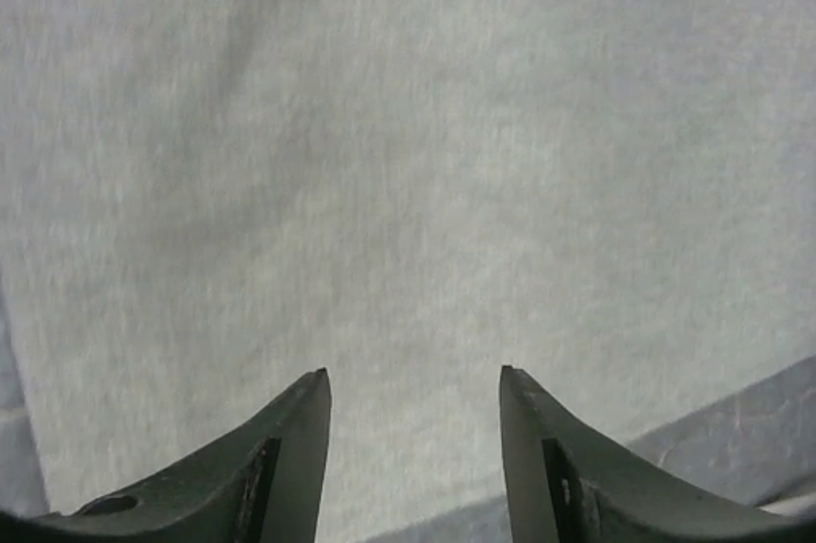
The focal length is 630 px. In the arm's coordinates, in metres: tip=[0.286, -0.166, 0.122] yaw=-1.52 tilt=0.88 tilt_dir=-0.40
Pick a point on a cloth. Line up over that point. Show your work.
Cloth: at (405, 155)
Where the gripper would land: (282, 326)
Error right in the image ≈ 0.054 m
Error up in the image ≈ 0.068 m
Image right, in the arm's axes = (cos(yaw), sin(yaw)) = (cos(-1.52), sin(-1.52)) = (0.051, -0.999)
Image up, in the arm's axes = (-sin(yaw), cos(yaw)) = (0.999, 0.051)
Move = error right · image right + error up · image up = 0.054 · (0.051, -0.999) + 0.068 · (0.999, 0.051) = (0.071, -0.050) m
Target = tip + move = (0.286, -0.166) + (0.071, -0.050) = (0.357, -0.216) m
Length of the move = √(0.071² + (-0.050)²) = 0.087 m
Already lined up (within 0.02 m)? 0.087 ≥ 0.02, so no
